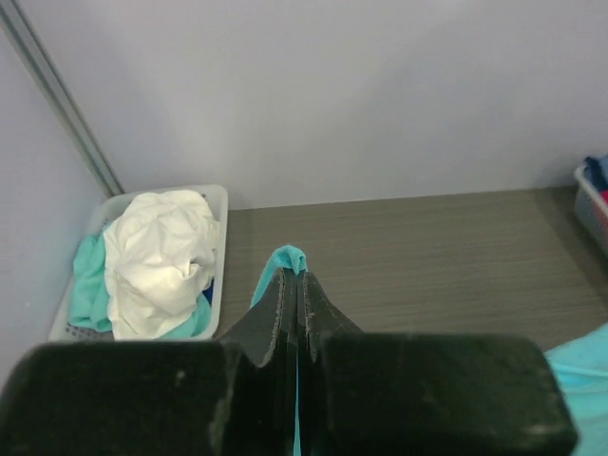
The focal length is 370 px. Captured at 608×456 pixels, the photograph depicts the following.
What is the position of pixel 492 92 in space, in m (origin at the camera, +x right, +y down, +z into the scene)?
(0.340, -0.249, 0.669)

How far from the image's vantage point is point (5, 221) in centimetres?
50.4

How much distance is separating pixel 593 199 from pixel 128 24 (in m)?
0.86

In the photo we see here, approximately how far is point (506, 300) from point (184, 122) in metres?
0.67

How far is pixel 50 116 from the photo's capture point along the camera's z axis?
0.61 meters

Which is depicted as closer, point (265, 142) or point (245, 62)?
point (245, 62)

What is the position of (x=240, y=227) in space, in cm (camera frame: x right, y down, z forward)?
(-14.1, -0.6, 82.3)

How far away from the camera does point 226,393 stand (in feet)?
0.10

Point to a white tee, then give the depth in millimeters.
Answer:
(162,247), 602 millimeters

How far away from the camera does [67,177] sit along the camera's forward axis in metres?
0.65

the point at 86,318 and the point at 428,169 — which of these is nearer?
the point at 86,318

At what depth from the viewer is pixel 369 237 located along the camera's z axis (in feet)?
2.57

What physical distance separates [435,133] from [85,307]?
2.286 feet

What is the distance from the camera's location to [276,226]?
81.9cm

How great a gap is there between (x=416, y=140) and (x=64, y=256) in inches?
26.73

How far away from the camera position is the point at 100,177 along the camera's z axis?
2.427 feet

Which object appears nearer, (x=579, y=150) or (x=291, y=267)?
(x=291, y=267)

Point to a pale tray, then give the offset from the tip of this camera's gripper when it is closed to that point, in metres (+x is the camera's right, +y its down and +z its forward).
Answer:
[220,203], offset (-0.164, -0.071, 0.594)

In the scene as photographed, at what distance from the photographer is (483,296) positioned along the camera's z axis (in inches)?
26.83
